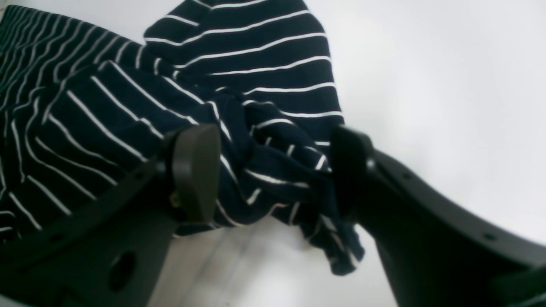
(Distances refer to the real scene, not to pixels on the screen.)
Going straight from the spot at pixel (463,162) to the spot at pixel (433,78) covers 84 mm.
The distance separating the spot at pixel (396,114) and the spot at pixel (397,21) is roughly 104 mm.
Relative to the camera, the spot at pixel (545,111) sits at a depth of 203 mm.
